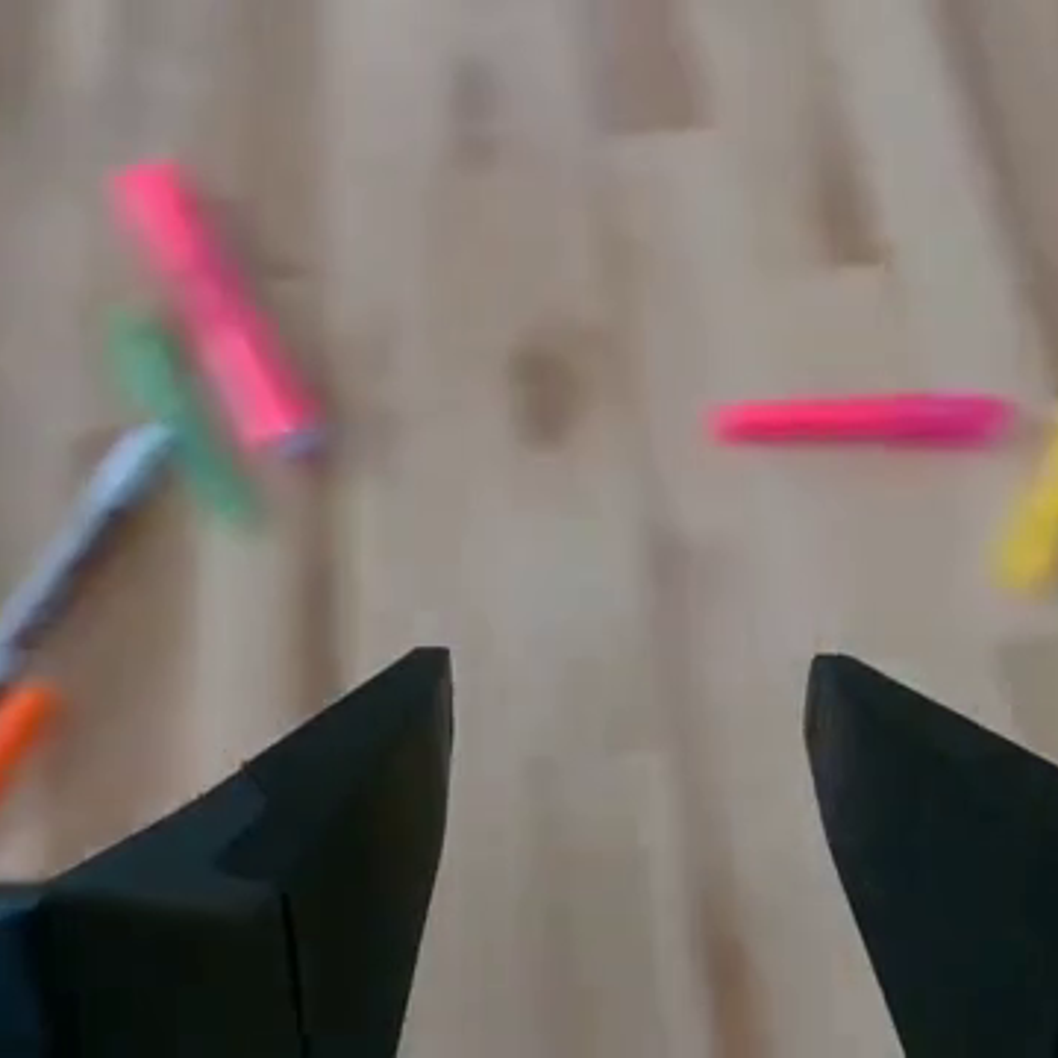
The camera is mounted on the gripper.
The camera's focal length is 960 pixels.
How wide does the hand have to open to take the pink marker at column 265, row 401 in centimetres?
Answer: Approximately 2.3 cm
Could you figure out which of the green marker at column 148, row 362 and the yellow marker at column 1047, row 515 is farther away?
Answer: The green marker
